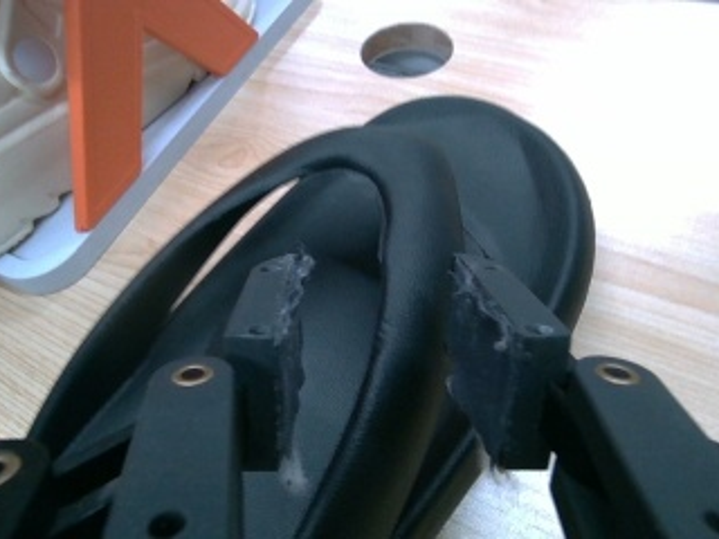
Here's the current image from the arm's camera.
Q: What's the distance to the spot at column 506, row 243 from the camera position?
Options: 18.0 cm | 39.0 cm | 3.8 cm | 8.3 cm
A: 18.0 cm
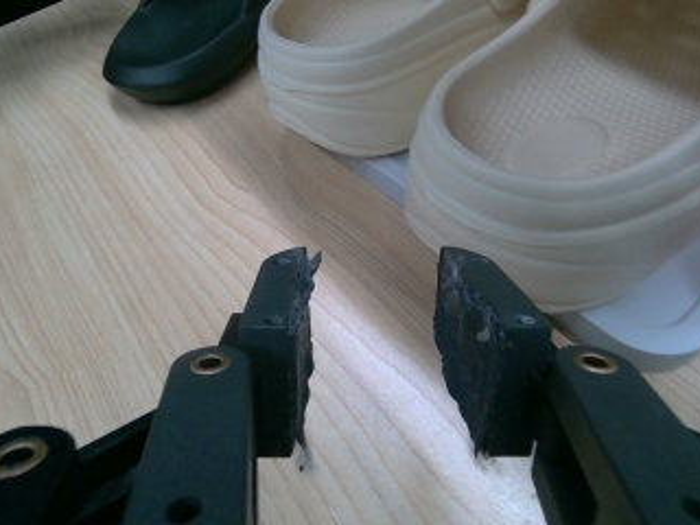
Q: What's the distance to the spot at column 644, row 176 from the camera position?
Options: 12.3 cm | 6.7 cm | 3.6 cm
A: 12.3 cm
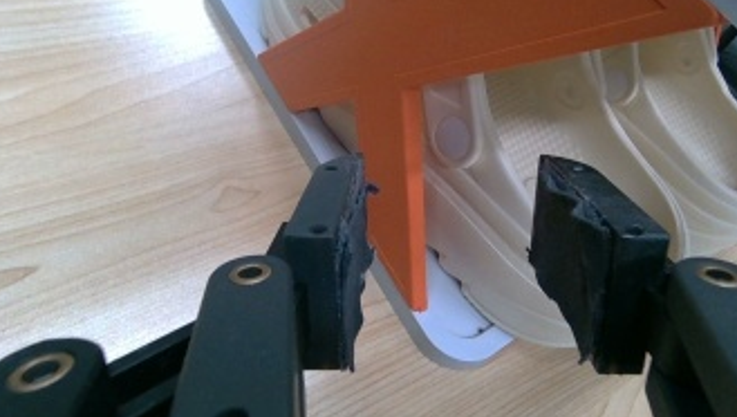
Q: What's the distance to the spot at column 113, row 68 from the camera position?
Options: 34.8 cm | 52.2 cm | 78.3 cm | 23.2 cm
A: 23.2 cm
